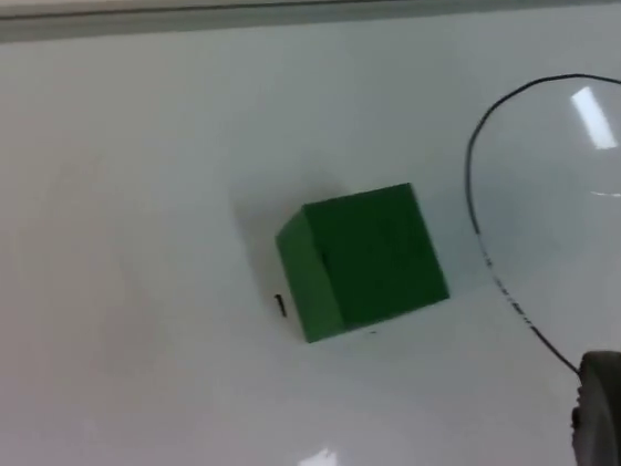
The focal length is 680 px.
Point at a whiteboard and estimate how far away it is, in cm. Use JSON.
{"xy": [161, 153], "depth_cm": 30.3}
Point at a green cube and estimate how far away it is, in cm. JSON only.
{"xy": [358, 255], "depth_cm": 26.3}
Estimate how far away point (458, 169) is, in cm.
35.8
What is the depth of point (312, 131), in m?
0.334
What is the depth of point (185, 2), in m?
0.332
